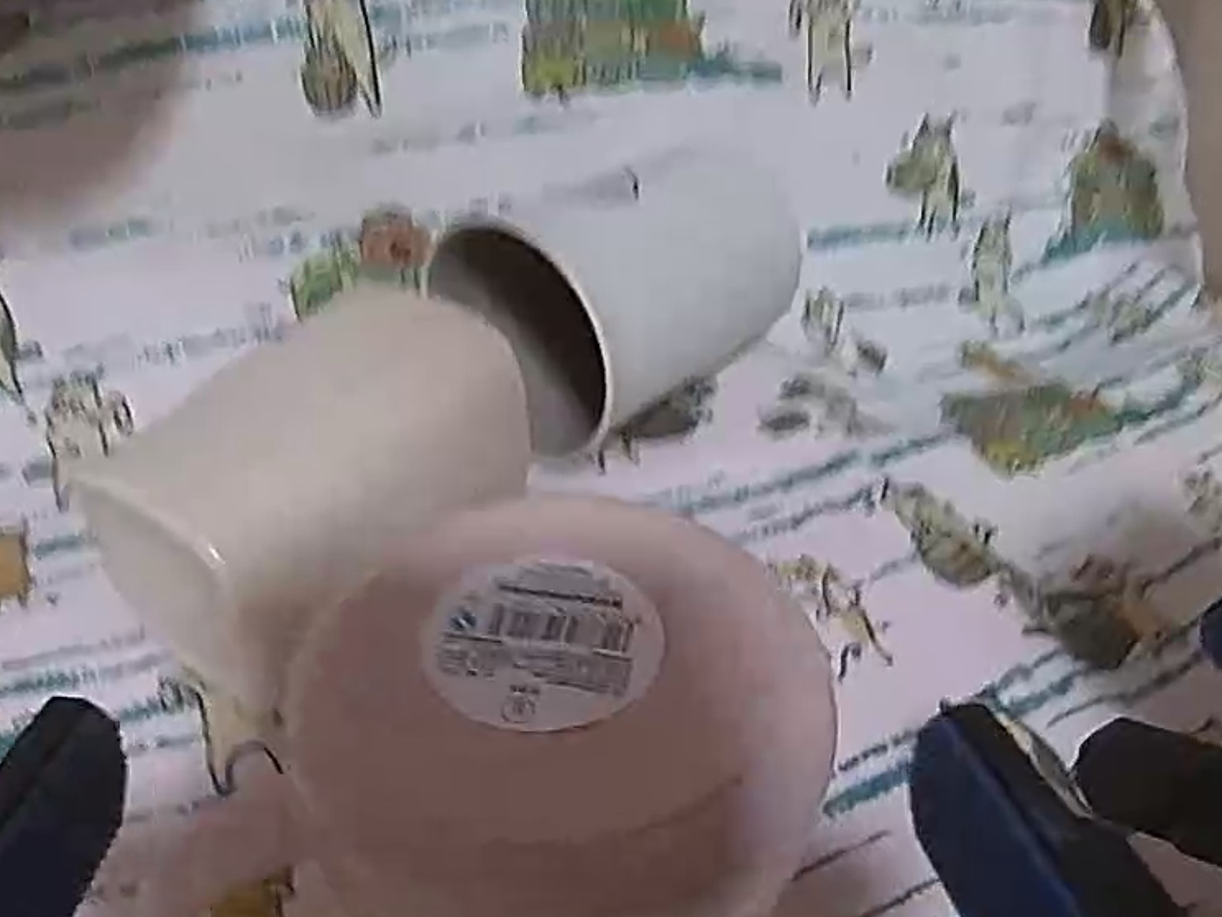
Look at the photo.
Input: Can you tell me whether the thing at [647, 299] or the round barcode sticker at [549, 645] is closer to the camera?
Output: round barcode sticker
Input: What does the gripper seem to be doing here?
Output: It seems to be handling or gathering cups and similar dishes on a patterned cloth.
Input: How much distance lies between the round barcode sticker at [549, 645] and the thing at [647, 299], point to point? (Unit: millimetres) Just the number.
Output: 165
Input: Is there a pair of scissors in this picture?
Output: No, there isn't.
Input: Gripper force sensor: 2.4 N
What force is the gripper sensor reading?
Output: 2.4 N
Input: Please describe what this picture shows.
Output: Two pale cups lie on their sides next to a pink, round item with a label on it, on a patterned cloth, with dark gripper fingers at the lower edges.
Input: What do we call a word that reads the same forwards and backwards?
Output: It is called a palindrome.
